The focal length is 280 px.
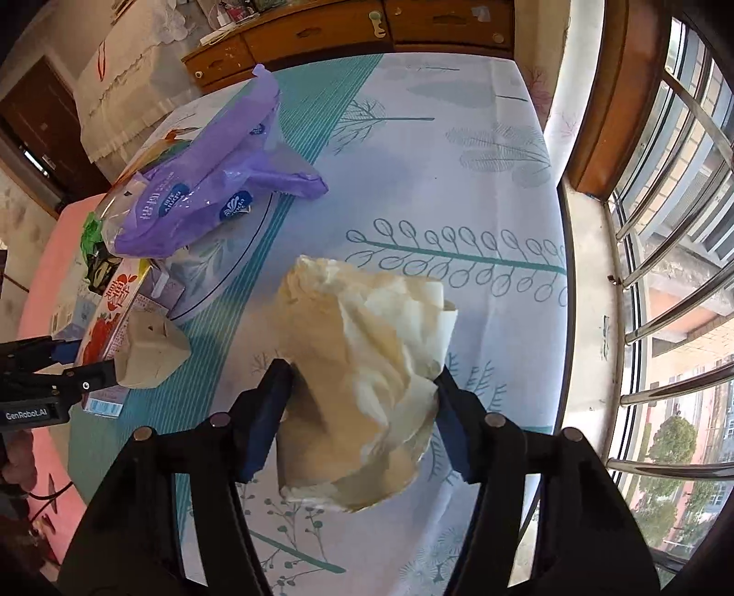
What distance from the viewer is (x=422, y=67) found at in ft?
0.829

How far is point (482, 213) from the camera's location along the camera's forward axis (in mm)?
156

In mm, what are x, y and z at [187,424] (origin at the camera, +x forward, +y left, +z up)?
(143, 111, -89)

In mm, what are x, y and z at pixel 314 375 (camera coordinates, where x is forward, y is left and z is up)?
(100, 17, -32)

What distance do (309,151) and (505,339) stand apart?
8.04 inches

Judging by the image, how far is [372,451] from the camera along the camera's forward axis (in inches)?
3.20

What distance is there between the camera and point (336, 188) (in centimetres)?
19.0

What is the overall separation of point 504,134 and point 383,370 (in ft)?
0.678

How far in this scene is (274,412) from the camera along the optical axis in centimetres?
9.0

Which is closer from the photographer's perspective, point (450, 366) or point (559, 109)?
point (450, 366)

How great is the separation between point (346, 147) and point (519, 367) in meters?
0.198

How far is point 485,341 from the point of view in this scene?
0.127m

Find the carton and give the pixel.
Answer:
[110,317]

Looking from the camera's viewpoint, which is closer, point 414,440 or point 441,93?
point 414,440

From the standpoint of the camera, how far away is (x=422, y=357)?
0.097 m

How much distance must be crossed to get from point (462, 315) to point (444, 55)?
0.345 metres

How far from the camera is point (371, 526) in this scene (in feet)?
0.331

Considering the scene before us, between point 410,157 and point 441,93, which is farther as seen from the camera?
point 441,93
